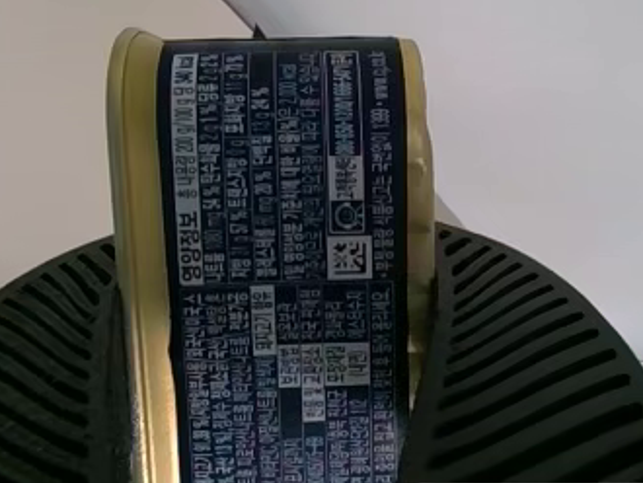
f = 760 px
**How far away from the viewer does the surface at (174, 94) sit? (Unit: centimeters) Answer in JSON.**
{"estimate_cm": 11.1}

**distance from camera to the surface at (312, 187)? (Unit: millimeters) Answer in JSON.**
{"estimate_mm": 113}

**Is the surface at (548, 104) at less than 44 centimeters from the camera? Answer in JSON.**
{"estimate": false}

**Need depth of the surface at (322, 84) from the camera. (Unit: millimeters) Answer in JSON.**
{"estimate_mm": 112}

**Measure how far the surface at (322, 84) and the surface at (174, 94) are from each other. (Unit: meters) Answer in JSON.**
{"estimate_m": 0.022}

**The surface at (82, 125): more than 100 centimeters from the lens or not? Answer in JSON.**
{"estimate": false}

